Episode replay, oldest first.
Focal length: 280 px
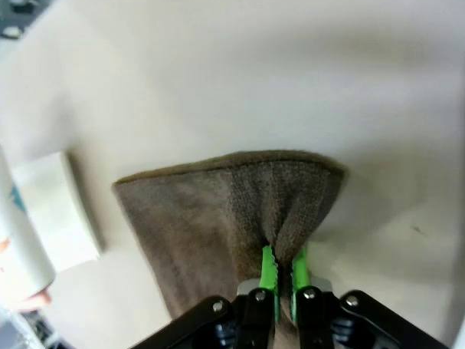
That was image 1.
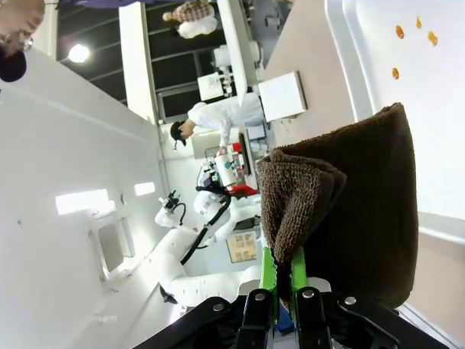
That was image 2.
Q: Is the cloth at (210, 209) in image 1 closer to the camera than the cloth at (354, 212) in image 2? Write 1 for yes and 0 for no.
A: 0
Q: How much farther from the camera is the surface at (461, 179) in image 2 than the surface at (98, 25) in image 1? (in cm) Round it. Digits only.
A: 4
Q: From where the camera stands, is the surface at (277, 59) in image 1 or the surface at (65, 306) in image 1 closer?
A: surface at (277, 59) in image 1
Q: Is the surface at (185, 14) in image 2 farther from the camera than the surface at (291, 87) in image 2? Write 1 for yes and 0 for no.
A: 1
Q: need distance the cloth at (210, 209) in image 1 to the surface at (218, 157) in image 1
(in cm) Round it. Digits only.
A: 3
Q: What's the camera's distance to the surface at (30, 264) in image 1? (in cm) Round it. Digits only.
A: 14
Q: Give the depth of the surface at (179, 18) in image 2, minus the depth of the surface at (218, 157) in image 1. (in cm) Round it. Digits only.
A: 432
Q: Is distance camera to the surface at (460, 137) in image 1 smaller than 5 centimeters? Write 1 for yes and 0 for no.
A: 0
